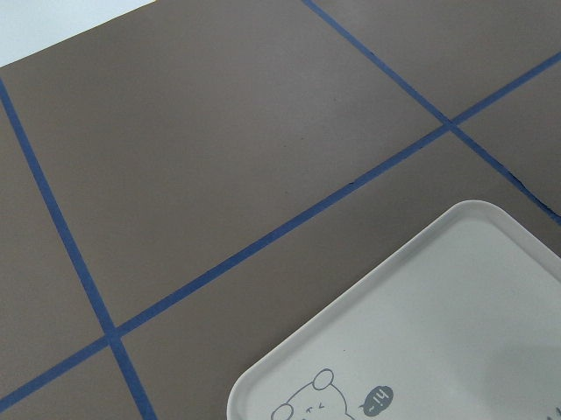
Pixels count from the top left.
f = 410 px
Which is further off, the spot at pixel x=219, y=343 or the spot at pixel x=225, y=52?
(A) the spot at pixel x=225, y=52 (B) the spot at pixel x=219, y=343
(A) the spot at pixel x=225, y=52
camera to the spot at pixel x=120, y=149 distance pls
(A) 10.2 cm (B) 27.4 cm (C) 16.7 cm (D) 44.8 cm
(D) 44.8 cm
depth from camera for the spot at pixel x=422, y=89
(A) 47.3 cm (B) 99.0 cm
(A) 47.3 cm
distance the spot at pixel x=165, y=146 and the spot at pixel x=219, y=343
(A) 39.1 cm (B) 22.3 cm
(B) 22.3 cm
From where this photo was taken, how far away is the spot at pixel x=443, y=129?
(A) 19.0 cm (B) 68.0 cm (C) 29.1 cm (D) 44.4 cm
(D) 44.4 cm
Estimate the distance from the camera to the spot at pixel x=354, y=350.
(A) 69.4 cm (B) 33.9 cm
(B) 33.9 cm
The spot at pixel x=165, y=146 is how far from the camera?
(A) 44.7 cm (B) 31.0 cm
(A) 44.7 cm
